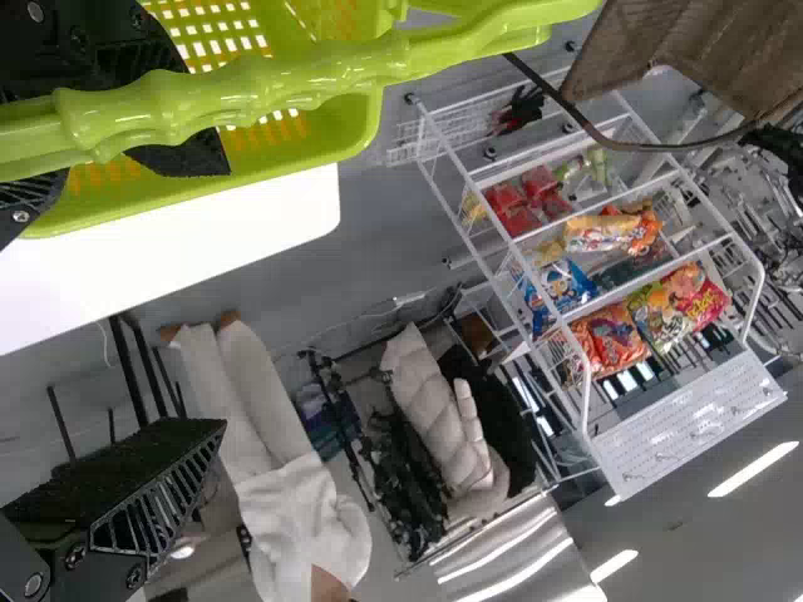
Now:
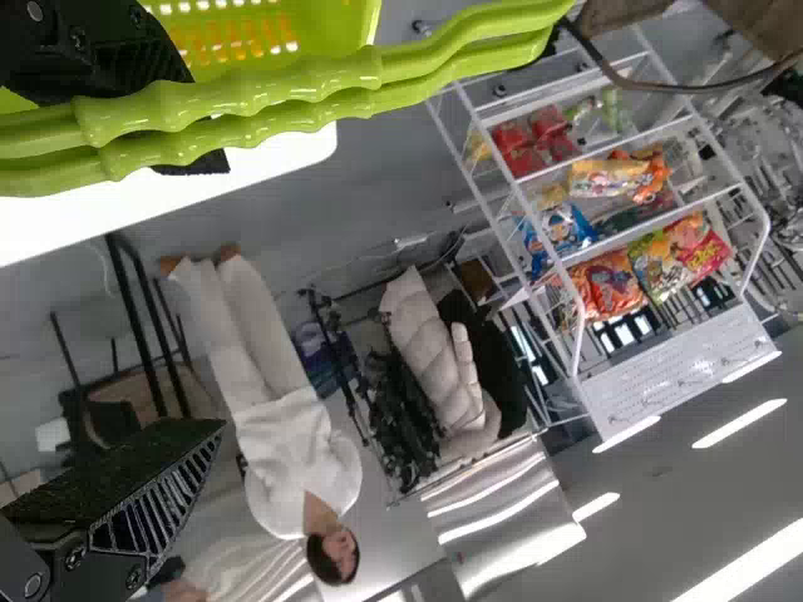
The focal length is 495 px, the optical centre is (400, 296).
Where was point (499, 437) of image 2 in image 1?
[509, 495]
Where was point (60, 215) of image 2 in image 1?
[70, 299]
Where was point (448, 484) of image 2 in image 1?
[459, 548]
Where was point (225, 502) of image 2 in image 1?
[225, 579]
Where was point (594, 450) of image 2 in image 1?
[606, 503]
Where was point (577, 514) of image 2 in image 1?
[595, 575]
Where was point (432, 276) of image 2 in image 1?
[431, 332]
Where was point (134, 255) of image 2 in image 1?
[135, 325]
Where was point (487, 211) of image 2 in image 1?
[485, 268]
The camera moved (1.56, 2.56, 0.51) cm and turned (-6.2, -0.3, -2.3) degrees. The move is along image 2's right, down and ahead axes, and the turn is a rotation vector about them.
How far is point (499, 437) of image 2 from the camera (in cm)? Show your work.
In image 1: (509, 495)
Lens distortion: small
Without the rotation = (509, 495) rotated by (6.2, 0.3, 2.3) degrees = (501, 439)
Shift in x = 501 - 499 = 2 px, too small to triangulate
Estimated depth: about 332.3 cm
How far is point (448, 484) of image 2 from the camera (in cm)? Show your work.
In image 1: (459, 548)
Lens distortion: small
Without the rotation = (459, 548) rotated by (6.2, 0.3, 2.3) degrees = (450, 486)
Shift in x = 450 - 448 = 2 px, too small to triangulate
Estimated depth: about 357.7 cm
